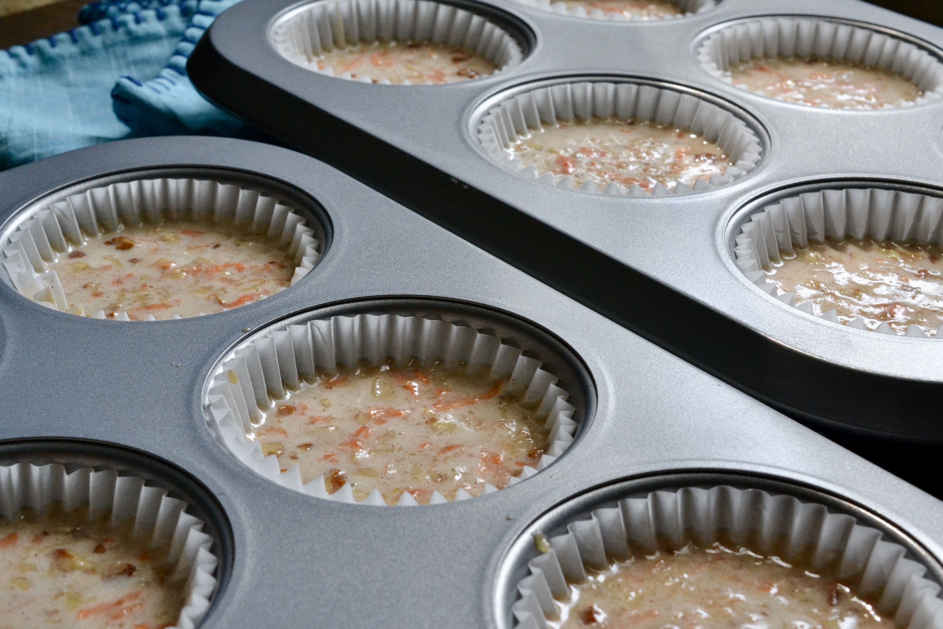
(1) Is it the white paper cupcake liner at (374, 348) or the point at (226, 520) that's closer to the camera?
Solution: The point at (226, 520) sits closer.
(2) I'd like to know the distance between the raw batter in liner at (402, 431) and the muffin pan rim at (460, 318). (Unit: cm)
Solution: About 3 cm, straight-line.
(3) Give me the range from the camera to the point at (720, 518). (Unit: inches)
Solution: Depth: 10 in.
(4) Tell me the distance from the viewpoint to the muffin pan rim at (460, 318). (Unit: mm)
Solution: The camera is 289 mm from the muffin pan rim at (460, 318).
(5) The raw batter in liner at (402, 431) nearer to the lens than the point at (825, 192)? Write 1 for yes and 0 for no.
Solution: 1
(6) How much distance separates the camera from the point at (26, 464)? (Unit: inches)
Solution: Approximately 10 in.
